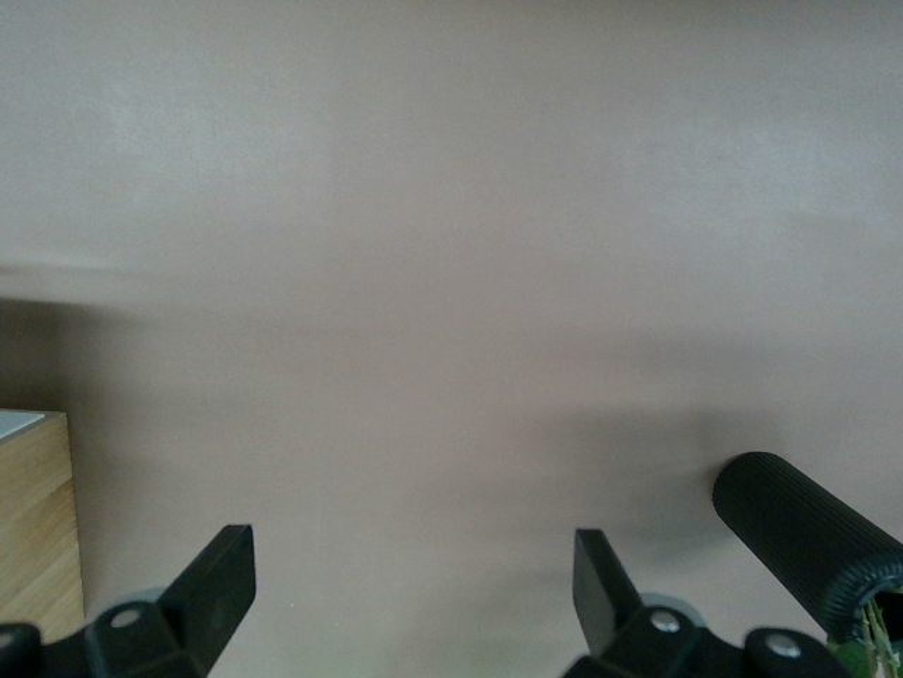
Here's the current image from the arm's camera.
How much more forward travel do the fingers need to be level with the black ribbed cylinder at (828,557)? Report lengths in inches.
about 10.2 in
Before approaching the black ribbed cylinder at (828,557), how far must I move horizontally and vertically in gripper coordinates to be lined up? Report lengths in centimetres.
31.9 cm right; 14.8 cm down
